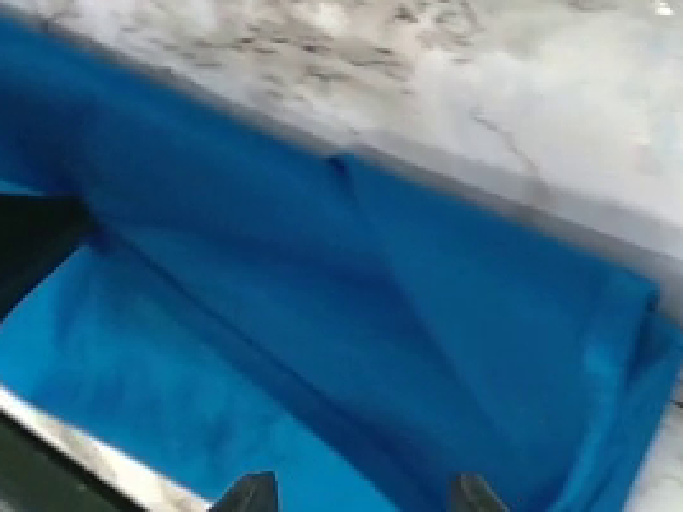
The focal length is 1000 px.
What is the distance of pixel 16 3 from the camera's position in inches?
11.83

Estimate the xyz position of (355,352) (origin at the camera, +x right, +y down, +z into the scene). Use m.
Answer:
(0.004, 0.026, 0.268)

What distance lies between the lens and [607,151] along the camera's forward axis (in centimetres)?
20.2

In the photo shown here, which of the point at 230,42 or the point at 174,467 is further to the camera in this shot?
the point at 174,467

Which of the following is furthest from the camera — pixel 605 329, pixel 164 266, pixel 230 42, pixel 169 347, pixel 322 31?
pixel 169 347

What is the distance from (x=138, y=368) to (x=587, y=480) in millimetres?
173

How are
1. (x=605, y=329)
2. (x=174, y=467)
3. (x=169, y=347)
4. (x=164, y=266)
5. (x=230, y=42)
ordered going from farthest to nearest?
1. (x=174, y=467)
2. (x=169, y=347)
3. (x=164, y=266)
4. (x=230, y=42)
5. (x=605, y=329)

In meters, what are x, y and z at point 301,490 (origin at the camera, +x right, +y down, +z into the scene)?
(-0.013, 0.075, 0.318)

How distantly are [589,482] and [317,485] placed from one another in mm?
108

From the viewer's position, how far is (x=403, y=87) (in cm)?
22.7

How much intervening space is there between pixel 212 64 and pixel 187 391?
119 mm

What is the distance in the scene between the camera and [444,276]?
23.1cm

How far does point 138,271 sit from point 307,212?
0.084 m

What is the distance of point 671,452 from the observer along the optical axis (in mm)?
229

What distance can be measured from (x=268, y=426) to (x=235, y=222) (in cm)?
7.4

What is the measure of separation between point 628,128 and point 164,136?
0.410 ft

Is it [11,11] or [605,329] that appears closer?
[605,329]

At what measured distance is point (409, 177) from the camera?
0.784ft

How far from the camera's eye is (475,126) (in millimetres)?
220

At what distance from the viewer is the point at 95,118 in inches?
11.02

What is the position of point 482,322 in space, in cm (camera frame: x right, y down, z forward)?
(3.3, 1.5, 23.0)

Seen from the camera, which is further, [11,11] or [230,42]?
[11,11]

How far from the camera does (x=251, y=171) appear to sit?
10.09 inches
